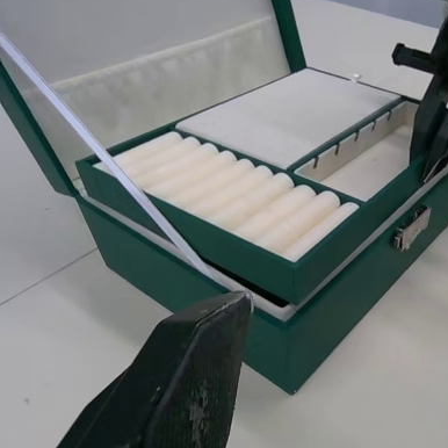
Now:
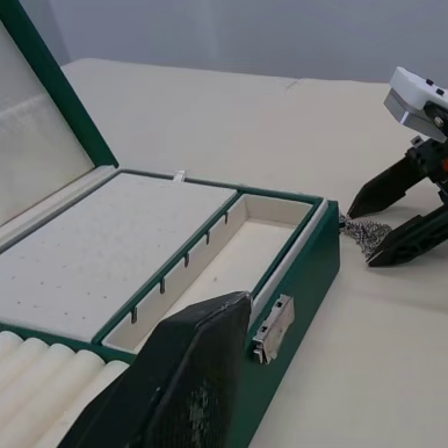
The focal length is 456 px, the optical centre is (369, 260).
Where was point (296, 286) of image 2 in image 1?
[431, 204]
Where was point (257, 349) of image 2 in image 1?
[397, 236]
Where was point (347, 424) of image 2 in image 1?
[442, 319]
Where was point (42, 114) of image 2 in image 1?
[268, 28]
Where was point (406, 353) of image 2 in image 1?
out of view
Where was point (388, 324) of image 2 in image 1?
out of view
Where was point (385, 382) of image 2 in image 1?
out of view
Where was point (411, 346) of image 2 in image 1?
out of view
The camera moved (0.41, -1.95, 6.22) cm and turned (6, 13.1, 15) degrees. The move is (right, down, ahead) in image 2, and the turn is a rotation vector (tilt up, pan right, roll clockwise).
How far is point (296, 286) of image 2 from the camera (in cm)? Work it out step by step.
Match in image 1: (431, 204)
Lens distortion: small
Without the rotation = (431, 204) rotated by (-6, -13.1, -15) degrees = (317, 251)
Parallax in y = 251 - 286 = -35 px
Pixels from centre = 251 - 260 = -9 px
Depth = (focal length * move down - pixels from centre * move ahead) / parallax = (456 * (-1.95) - (-9) * 6.22) / (-35) = (-889.2 - (-55.98)) / (-35) = -833.22 / (-35) = 23.8 cm
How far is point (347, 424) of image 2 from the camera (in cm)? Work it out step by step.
Match in image 1: (442, 319)
Lens distortion: small
Without the rotation = (442, 319) rotated by (-6, -13.1, -15) degrees = (358, 359)
Parallax in y = 359 - 424 = -65 px
Pixels from centre = 359 - 260 = 99 px
Depth = (focal length * move down - pixels from centre * move ahead) / parallax = (456 * (-1.95) - 99 * 6.22) / (-65) = (-889.2 - 615.78) / (-65) = -1504.98 / (-65) = 23.2 cm
